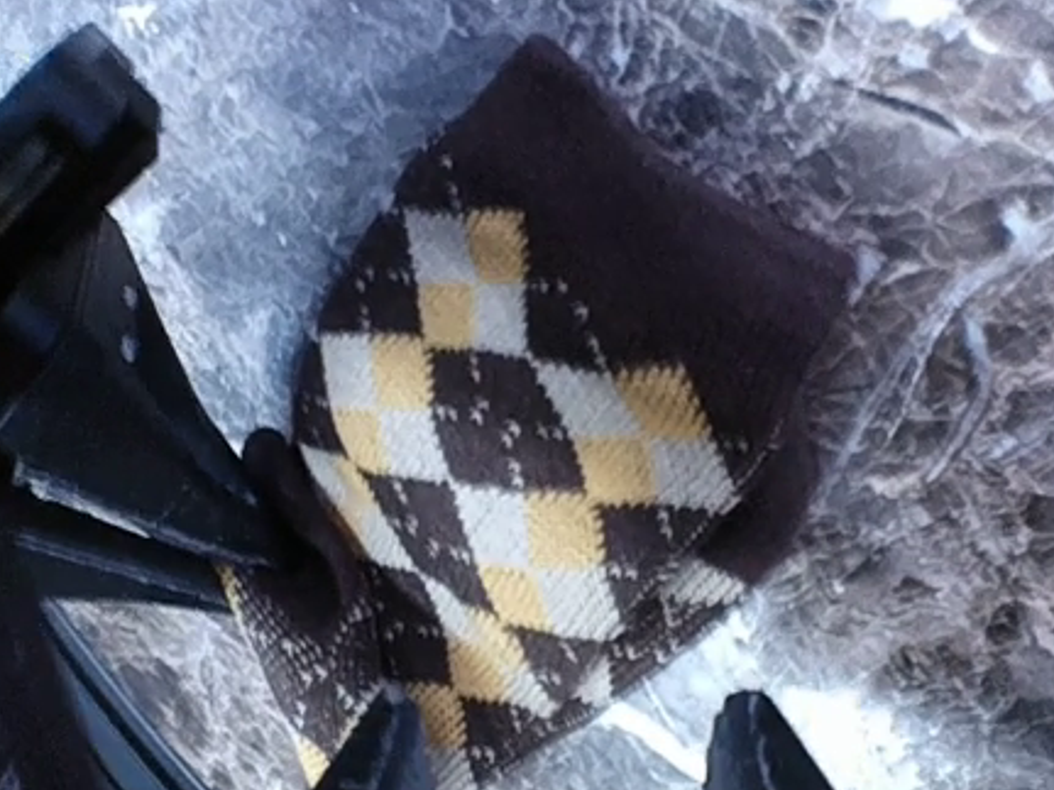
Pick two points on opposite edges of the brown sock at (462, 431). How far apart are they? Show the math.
Physical size ~ 8.9 cm
Edge pixels: (319, 327), (716, 616)
Size in pixels = sqrt((716 - 319)**2 + (616 - 327)**2) = 491 px
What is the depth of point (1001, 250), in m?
0.113
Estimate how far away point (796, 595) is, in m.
0.134
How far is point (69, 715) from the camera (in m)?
0.060
